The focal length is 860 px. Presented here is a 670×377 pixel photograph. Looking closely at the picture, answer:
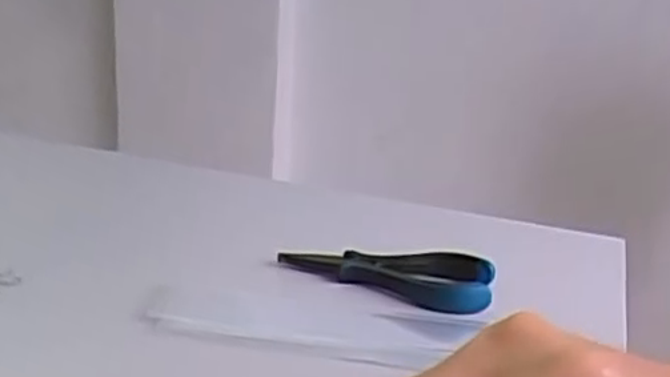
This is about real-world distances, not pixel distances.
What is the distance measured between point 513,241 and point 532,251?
0.015m

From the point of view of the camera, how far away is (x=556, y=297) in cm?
62.9

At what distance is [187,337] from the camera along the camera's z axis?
41.9 centimetres

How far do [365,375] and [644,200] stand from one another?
2.781 ft

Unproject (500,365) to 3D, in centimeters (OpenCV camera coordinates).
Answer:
(3.4, 3.6, 17.0)

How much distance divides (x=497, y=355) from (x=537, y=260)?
45.2cm

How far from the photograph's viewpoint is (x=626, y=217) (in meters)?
1.146

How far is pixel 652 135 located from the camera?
3.580ft

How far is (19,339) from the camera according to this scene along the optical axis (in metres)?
0.404

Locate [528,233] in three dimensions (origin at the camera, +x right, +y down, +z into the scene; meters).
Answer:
(0.138, 0.033, 0.603)

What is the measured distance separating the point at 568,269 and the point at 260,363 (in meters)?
0.297

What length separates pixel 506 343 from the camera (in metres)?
0.175

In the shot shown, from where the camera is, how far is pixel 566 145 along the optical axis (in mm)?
1038

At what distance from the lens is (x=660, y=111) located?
1074mm

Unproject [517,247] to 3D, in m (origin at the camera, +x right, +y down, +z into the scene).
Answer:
(0.132, 0.042, 0.608)

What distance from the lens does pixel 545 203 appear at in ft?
3.585
